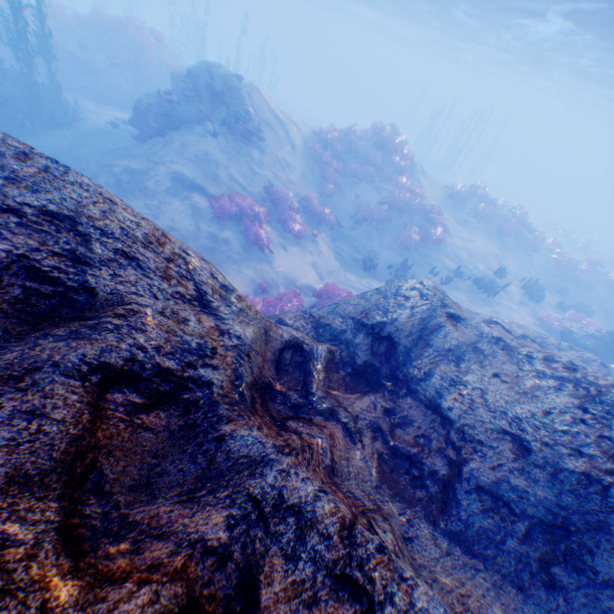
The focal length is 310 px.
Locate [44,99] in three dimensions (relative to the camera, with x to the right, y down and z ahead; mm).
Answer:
(-13642, -10799, 15961)

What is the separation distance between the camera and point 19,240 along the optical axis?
2066 millimetres

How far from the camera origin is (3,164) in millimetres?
2240

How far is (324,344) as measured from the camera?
189 inches

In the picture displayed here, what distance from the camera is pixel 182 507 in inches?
79.7

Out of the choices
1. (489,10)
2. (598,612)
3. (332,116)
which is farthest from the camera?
(332,116)

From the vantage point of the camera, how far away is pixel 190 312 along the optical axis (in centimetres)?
273

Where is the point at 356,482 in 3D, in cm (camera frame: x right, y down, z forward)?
(56, 197, 345)

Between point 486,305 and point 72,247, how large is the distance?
1726 cm

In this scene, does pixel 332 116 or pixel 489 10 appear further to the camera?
pixel 332 116

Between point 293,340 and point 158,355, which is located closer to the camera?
point 158,355

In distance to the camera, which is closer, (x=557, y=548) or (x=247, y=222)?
(x=557, y=548)

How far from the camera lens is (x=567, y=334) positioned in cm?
1336

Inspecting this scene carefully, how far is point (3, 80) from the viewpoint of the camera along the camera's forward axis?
46.6 feet

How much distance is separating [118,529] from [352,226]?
16.8 meters

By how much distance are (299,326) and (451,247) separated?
15507 millimetres

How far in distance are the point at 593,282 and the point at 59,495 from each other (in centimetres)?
2888

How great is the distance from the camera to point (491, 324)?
285 inches

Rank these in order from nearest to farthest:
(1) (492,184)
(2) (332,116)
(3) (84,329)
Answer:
(3) (84,329) → (1) (492,184) → (2) (332,116)

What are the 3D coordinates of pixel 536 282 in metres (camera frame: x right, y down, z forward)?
(13.74, -1.46, 18.36)

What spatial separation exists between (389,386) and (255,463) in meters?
3.36

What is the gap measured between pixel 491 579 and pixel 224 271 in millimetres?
10126

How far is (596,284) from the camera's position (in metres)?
21.1
